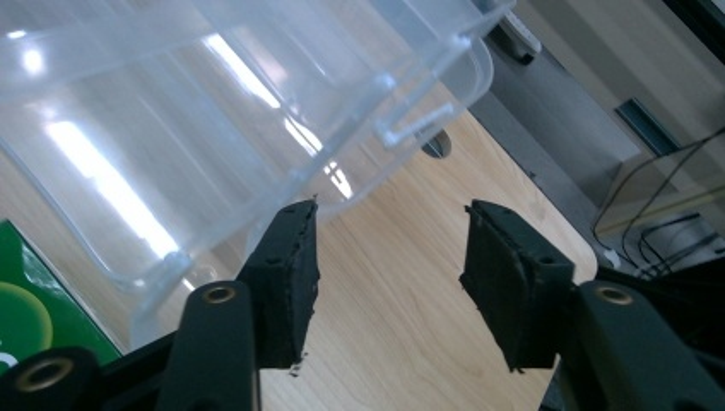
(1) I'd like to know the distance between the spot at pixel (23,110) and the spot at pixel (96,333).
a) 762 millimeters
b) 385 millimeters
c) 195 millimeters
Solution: c)
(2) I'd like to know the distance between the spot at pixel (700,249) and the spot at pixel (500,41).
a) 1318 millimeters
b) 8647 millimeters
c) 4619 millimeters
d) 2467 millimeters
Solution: a)
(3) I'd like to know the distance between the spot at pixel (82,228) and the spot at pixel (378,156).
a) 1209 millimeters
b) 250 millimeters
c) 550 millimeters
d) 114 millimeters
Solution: b)
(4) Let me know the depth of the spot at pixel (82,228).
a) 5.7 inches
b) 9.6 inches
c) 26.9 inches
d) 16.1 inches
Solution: b)
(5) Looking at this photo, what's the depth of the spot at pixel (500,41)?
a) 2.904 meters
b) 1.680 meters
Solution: b)
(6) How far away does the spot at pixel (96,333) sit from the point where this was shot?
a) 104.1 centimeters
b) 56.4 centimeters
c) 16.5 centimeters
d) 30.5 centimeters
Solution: c)
